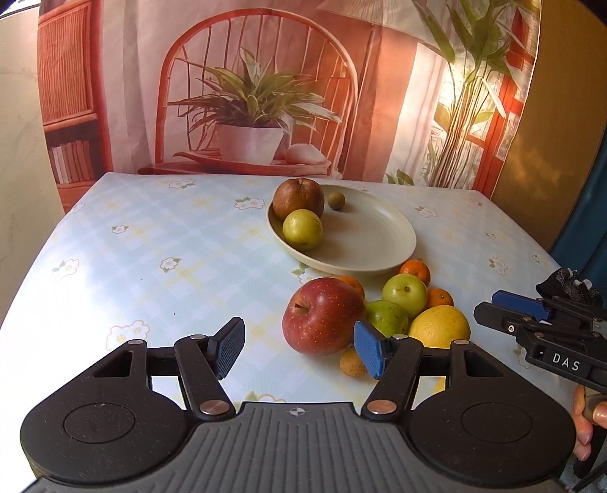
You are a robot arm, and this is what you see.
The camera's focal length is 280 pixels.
more distant of the longan seen at (x=351, y=363) / the point at (x=250, y=187) = point at (x=250, y=187)
measured depth of the point at (x=117, y=147) (centimeters) = 50
depth reading for the point at (x=252, y=69) (centimeters) = 45
more distant of the point at (x=431, y=78) / the point at (x=398, y=219) = point at (x=431, y=78)
the point at (x=506, y=344) camera range (centimeters) = 25
depth at the point at (x=107, y=161) (centimeters) = 51
straight-line distance the longan seen at (x=351, y=363) to the point at (x=252, y=69) (centimeters) = 52
